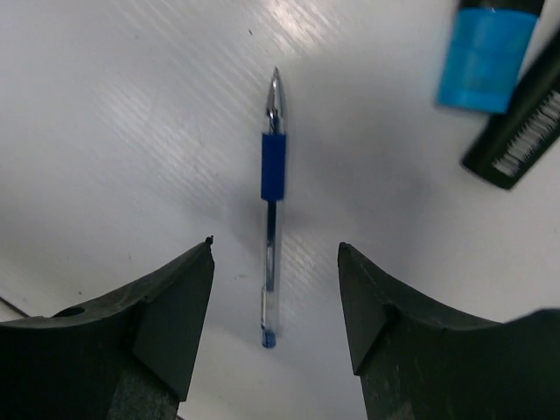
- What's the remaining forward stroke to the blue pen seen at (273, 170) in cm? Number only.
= 2.5
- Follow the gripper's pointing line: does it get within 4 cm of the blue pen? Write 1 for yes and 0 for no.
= 1
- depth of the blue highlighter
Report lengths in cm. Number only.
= 11.5
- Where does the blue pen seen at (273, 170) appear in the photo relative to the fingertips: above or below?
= above
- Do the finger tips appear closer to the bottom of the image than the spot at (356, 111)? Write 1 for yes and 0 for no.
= 1
